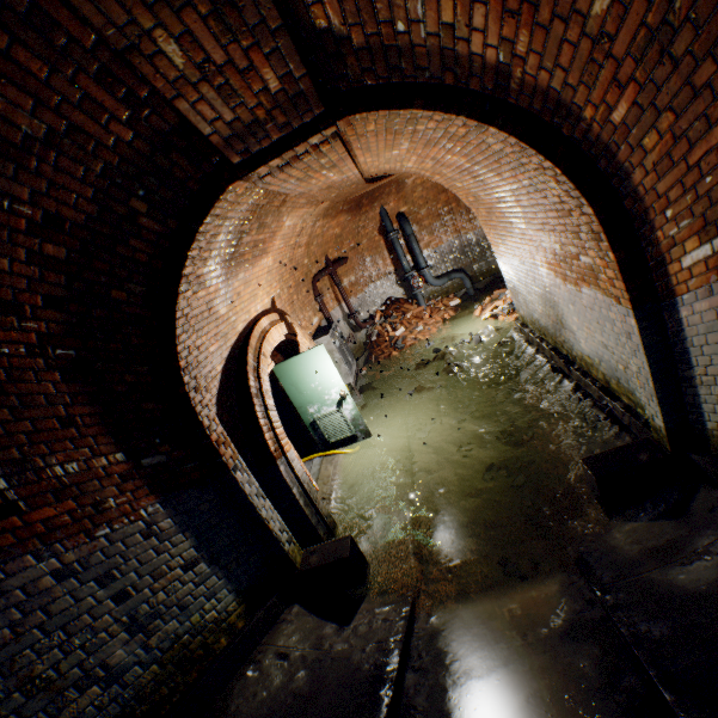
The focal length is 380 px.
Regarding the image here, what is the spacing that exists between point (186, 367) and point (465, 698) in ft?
11.7

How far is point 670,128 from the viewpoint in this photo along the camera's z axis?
2215 mm

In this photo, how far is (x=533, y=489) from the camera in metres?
5.03

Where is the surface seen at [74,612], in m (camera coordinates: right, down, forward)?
(-1.83, 1.63, 2.43)

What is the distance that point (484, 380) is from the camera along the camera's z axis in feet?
25.5

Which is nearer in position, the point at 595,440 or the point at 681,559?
the point at 681,559

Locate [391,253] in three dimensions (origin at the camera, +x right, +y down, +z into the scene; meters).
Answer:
(1.04, -3.40, 12.41)

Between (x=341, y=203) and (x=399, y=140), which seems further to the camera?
(x=341, y=203)

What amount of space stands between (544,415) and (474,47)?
5.19 metres

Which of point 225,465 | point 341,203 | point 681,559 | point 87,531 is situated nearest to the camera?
point 87,531

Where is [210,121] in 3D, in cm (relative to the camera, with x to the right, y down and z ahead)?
(-99, -158, 256)

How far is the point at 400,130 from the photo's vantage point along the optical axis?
3.79 metres

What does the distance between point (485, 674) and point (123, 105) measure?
4.51 meters

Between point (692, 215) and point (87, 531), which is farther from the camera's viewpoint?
point (87, 531)

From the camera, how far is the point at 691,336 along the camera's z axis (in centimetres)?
302

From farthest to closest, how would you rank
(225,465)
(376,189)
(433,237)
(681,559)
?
(433,237) → (376,189) → (225,465) → (681,559)

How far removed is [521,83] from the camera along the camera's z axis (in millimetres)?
2583

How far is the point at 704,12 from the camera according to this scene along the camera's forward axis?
1691 millimetres

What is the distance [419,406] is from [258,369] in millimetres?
3926

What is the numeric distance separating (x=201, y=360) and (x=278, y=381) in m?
2.87

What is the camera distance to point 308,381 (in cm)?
715

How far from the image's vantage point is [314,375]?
7094 millimetres

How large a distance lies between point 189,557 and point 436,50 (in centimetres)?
439
